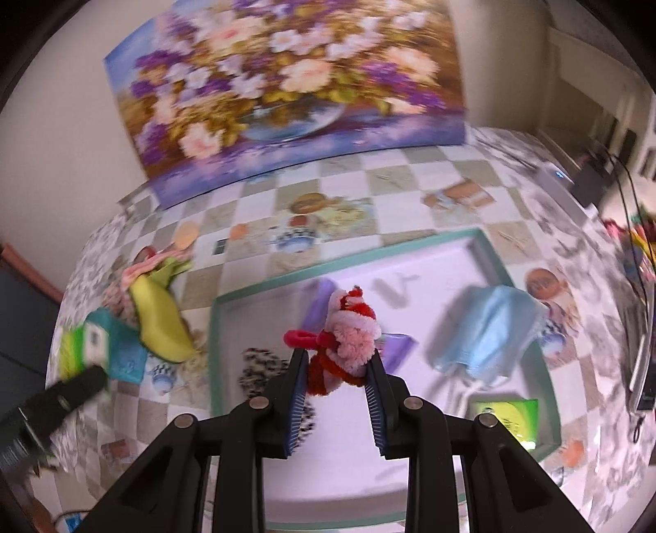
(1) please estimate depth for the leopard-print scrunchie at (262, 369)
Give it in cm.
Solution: The camera is 18 centimeters from the leopard-print scrunchie at (262, 369).
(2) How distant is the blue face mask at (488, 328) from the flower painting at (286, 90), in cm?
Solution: They're about 40 centimeters apart.
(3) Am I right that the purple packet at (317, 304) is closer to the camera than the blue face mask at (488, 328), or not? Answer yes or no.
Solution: no
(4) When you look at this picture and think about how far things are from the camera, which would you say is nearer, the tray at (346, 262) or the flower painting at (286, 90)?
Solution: The tray is in front.
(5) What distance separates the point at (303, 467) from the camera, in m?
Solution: Its depth is about 0.18 meters.
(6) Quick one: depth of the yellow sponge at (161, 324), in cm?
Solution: 21 centimeters or so.
